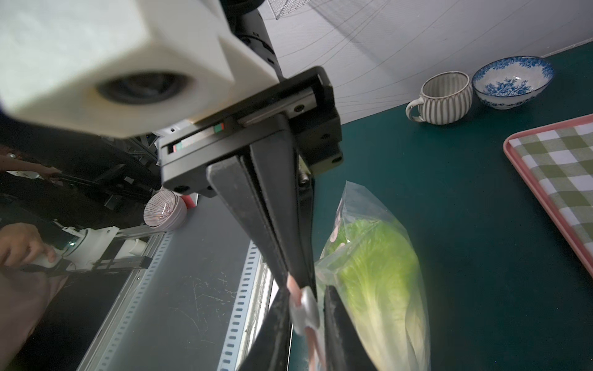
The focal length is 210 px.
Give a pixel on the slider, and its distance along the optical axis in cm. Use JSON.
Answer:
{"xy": [305, 308], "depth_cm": 8.9}

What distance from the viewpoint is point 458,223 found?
359mm

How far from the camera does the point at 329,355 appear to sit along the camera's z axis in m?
0.069

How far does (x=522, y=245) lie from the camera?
305mm

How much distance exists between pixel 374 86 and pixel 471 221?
1.271 ft

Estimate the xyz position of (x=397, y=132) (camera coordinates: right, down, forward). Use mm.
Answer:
(245, -118, 540)

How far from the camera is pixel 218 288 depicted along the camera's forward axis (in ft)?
1.602

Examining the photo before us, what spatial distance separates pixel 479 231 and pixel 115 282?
98.0 centimetres

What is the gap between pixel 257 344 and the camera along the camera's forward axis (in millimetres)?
68

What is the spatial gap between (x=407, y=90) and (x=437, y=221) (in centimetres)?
35.7

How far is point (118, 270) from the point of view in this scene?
0.702m

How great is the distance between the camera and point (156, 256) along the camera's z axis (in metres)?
0.659

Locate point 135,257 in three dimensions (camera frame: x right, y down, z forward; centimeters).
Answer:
(-56.9, 24.3, 70.5)

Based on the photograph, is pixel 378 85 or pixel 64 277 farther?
pixel 64 277

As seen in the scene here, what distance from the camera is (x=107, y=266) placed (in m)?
0.743

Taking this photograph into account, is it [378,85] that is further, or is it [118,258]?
[118,258]

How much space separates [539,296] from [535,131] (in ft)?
0.917

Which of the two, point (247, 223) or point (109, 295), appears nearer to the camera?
point (247, 223)
